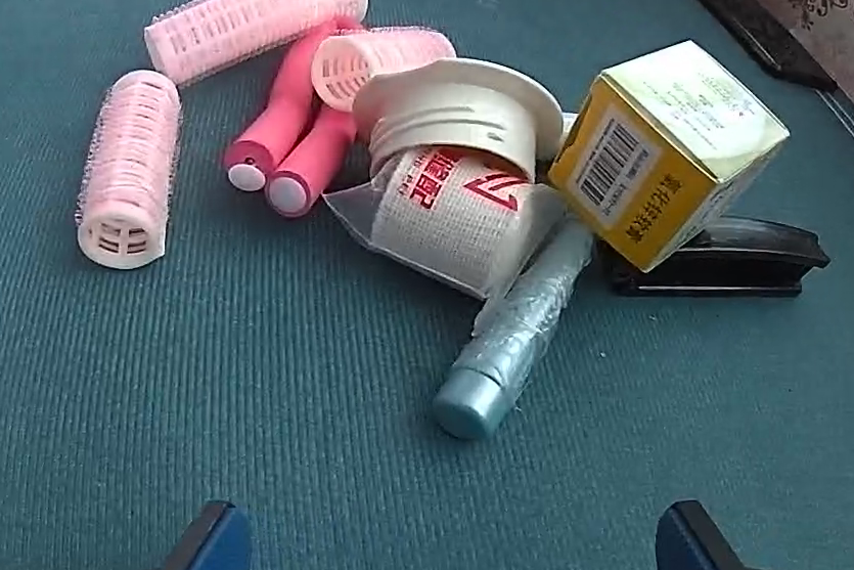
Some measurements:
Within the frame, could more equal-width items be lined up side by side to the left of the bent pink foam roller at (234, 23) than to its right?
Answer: no
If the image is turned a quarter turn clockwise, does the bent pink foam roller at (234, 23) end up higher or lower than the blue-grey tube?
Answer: higher
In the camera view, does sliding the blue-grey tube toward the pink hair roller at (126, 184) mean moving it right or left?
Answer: left
